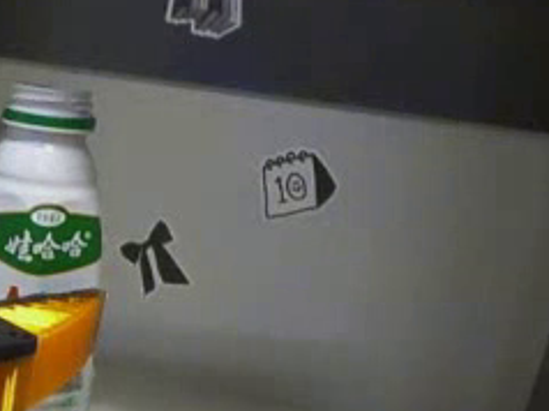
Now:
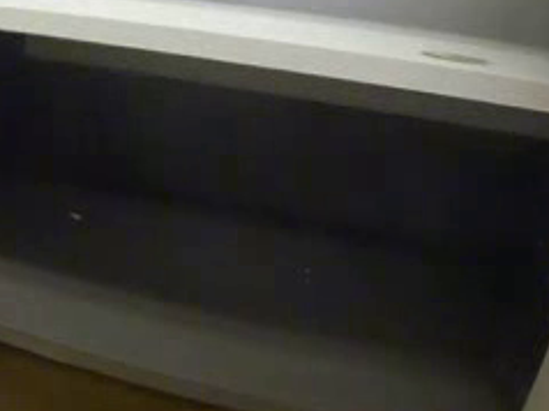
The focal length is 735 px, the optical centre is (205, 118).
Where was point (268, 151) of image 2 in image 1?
out of view
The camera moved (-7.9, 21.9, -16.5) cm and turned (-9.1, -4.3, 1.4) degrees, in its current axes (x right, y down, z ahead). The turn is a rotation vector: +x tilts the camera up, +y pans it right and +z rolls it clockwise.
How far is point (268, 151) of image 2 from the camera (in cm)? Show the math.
Same point in image 1: out of view, so can't triangulate
Depth by eye ≈ 65.5 cm
